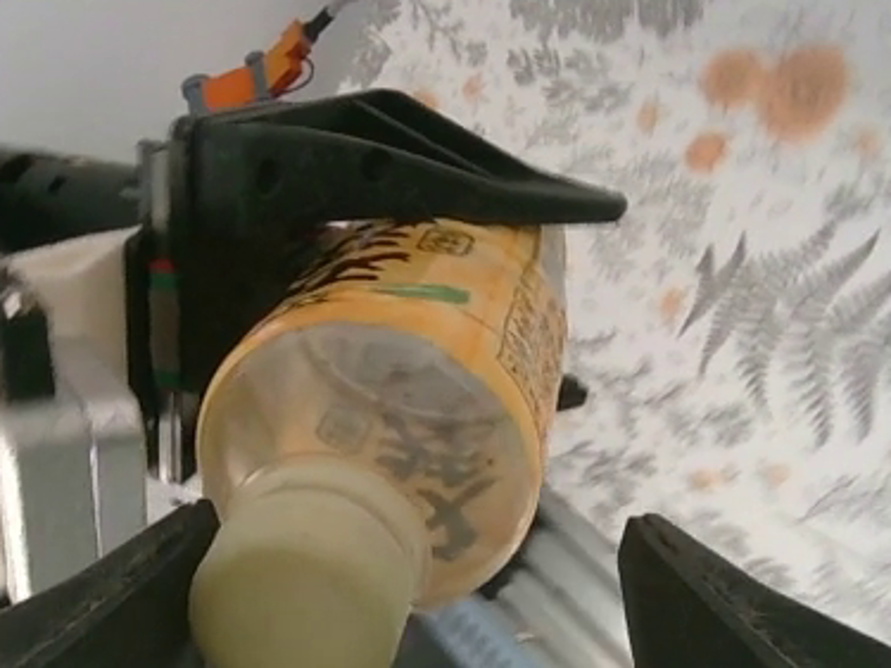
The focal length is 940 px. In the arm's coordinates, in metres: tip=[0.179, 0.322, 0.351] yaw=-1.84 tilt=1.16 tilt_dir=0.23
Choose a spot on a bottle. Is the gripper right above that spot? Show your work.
Bottle: pixel (374, 421)
Where the gripper would land: (490, 524)
Error right in the picture ≈ -0.011 m
Error up in the picture ≈ 0.018 m
Picture right, in the arm's axes = (cos(yaw), sin(yaw)) = (cos(-1.84), sin(-1.84)) = (-0.266, -0.964)
Picture up, in the arm's axes = (-sin(yaw), cos(yaw)) = (0.964, -0.266)
Move = error right · picture right + error up · picture up = -0.011 · (-0.266, -0.964) + 0.018 · (0.964, -0.266) = (0.020, 0.006) m
Target = tip + move = (0.179, 0.322) + (0.020, 0.006) = (0.199, 0.328) m
Distance to move = √(0.020² + 0.006²) = 0.021 m
Lined up (within 0.02 m)? 0.021 ≥ 0.02, so no
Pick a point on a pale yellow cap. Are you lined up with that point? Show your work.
Pale yellow cap: pixel (307, 583)
Where the gripper would land: (490, 524)
Error right in the picture ≈ 0.010 m, after correcting for the viewing angle (in raw pixels, the point is left of the landing spot)
Error up in the picture ≈ -0.006 m
Picture right, in the arm's axes = (cos(yaw), sin(yaw)) = (cos(-1.84), sin(-1.84)) = (-0.266, -0.964)
Picture up, in the arm's axes = (-sin(yaw), cos(yaw)) = (0.964, -0.266)
Move = error right · picture right + error up · picture up = 0.010 · (-0.266, -0.964) + (-0.006) · (0.964, -0.266) = (-0.008, -0.008) m
Target = tip + move = (0.179, 0.322) + (-0.008, -0.008) = (0.171, 0.314) m
Distance to move = √((-0.008)² + (-0.008)²) = 0.011 m
Lined up (within 0.02 m)? 0.011 < 0.02, so yes
